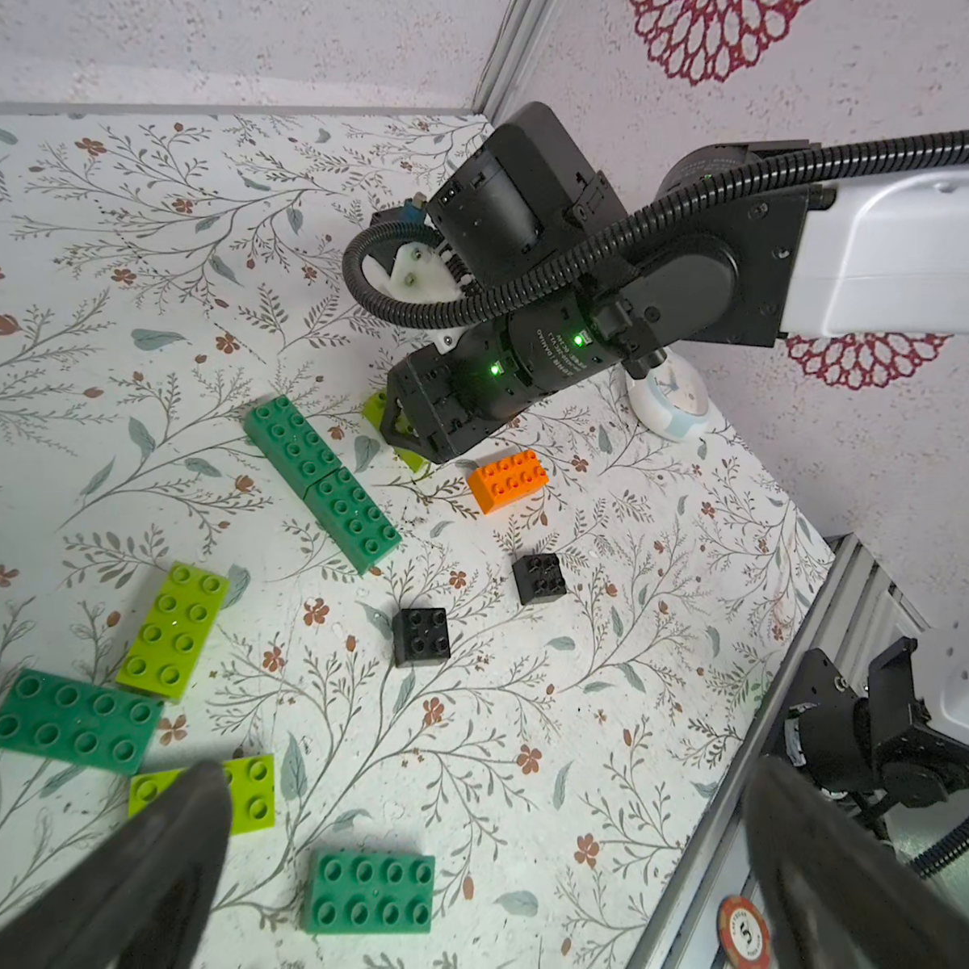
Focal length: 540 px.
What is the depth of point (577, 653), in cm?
43.0
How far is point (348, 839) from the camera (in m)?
0.30
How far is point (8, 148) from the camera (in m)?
0.40
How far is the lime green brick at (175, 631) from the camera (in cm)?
27.8
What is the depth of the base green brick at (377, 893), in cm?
28.1
